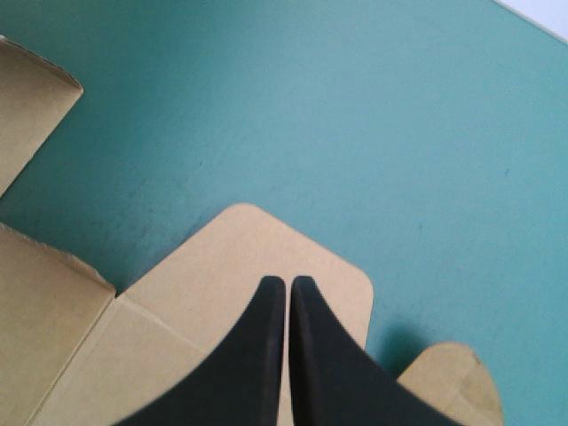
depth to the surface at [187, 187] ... 30.9 centimeters
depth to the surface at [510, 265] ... 34.2 centimeters
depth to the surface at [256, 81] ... 33.0 centimeters
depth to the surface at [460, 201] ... 34.3 centimeters
